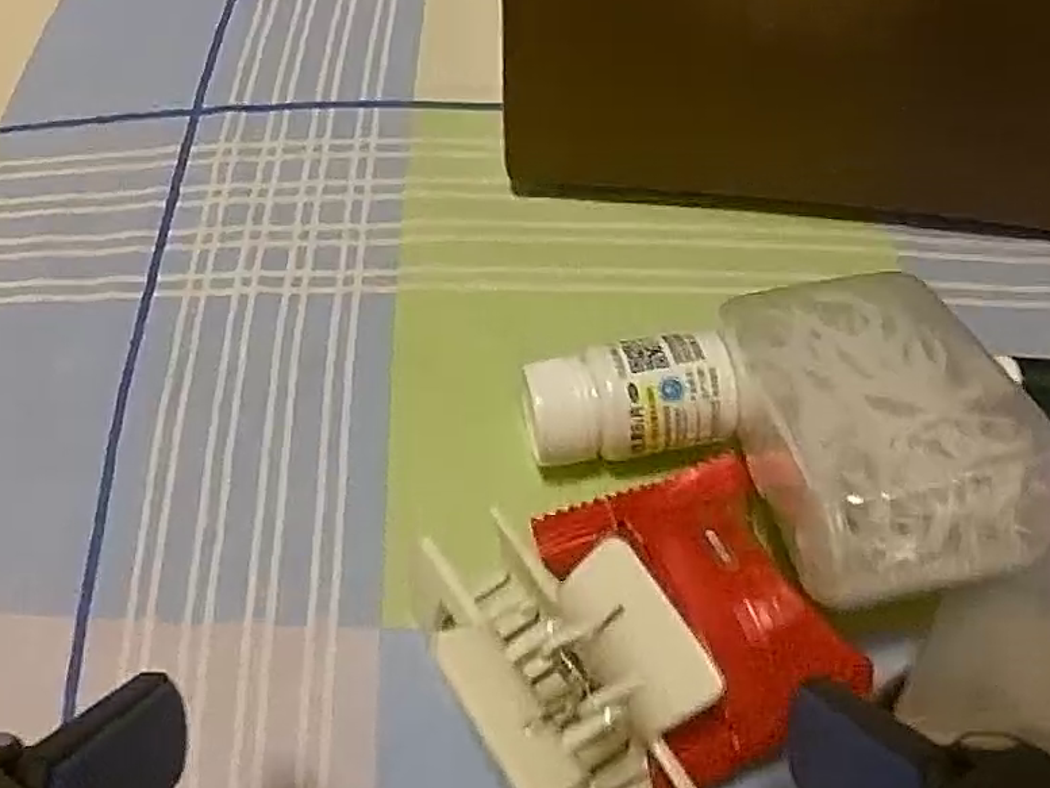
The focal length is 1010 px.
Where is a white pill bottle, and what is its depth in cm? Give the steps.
Pixel: (625, 399)
Edges: (621, 342), (642, 458)
Apparent size = sqrt((642 - 621)^2 + (458 - 342)^2) = 118 px
Physical size ≈ 2.7 cm
Distance from the camera = focal length * physical size / apparent size = 1010 * 2.7 / 118 = 23.1 cm
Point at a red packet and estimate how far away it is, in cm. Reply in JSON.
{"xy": [711, 583], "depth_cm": 19.6}
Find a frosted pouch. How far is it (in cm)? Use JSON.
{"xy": [1033, 675], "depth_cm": 17.1}
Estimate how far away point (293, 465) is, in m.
0.246
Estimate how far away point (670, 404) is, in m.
0.224
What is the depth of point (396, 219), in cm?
28.5
